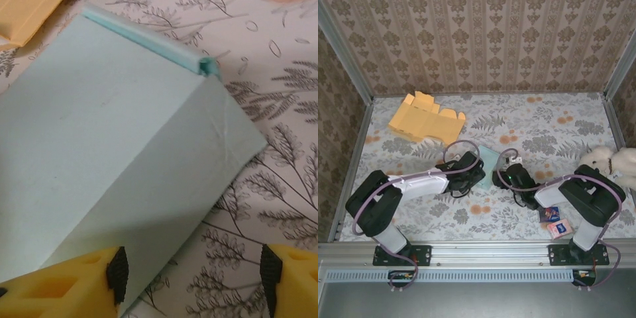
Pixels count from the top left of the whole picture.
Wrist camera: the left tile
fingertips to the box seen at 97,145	5 centimeters
